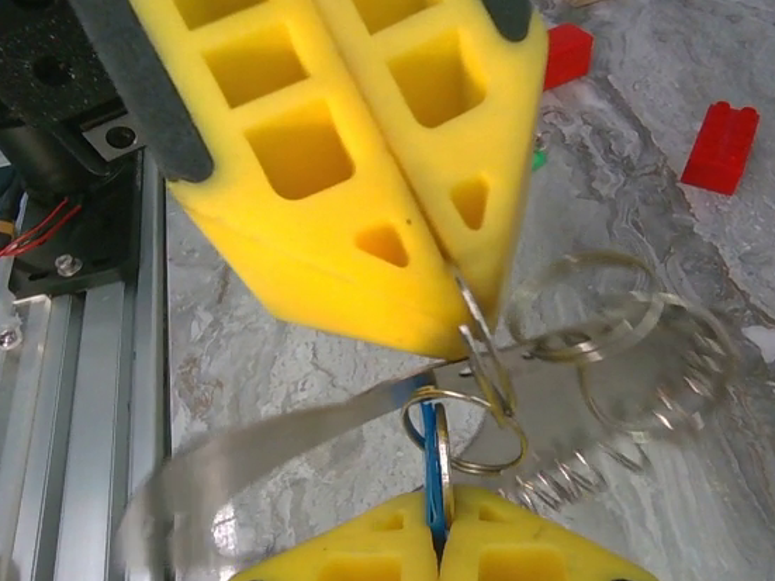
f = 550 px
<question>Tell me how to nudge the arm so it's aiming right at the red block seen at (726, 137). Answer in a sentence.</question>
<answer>Adjust 0.182 meters right and 0.027 meters up.</answer>
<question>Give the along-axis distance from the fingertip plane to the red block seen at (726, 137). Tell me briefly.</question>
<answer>About 0.281 meters along the axis.</answer>
